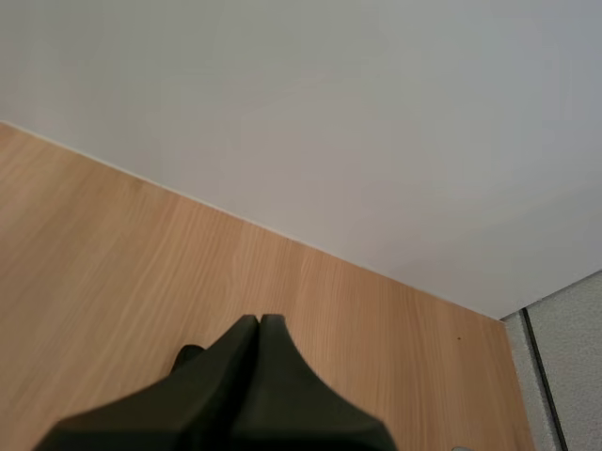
<question>Estimate the camera's range to the point at [484, 15].
(1) 49.2 cm
(2) 24.4 cm
(3) 34.7 cm</question>
<answer>2</answer>
<question>From this vantage point, how far off is the point at [122, 372]?
(1) 30.9 cm
(2) 19.6 cm</question>
<answer>1</answer>
<question>What's the camera depth reading for the point at [409, 331]?
(1) 72.8 cm
(2) 46.3 cm
(3) 114.2 cm
(4) 29.5 cm</question>
<answer>2</answer>
<question>Is the point at [33, 342] in excess of 10 cm from the lens?
(1) No
(2) Yes</question>
<answer>2</answer>
<question>I need to know: is the point at [190, 101] over 20 cm from the camera?
(1) No
(2) Yes</question>
<answer>2</answer>
